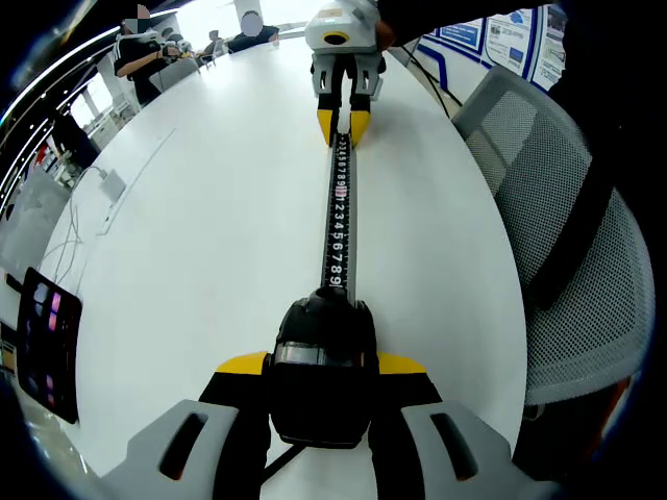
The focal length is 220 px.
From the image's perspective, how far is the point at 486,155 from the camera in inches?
10.49

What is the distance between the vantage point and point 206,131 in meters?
0.332

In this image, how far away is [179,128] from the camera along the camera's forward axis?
0.369 m

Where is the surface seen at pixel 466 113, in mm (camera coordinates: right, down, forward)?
(237, -239, 262)

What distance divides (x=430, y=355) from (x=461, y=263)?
94mm

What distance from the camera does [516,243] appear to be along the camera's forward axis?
223mm

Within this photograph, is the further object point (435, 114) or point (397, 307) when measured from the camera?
point (435, 114)

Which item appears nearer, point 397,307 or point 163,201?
point 397,307

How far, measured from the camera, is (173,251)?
20.7cm

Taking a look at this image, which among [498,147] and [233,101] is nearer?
[498,147]

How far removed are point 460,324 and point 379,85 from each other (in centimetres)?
27.4

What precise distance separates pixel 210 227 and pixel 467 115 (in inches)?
16.70

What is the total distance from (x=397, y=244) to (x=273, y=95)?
42.7 centimetres

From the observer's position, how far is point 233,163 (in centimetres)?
26.8

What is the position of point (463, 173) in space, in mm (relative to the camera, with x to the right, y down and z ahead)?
(182, -107, 240)

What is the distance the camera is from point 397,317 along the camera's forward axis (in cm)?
16.8

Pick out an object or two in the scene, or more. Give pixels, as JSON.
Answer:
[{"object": "mesh chair", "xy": [563, 260]}, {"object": "tape measure case", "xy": [323, 359]}]

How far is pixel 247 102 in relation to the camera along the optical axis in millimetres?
377
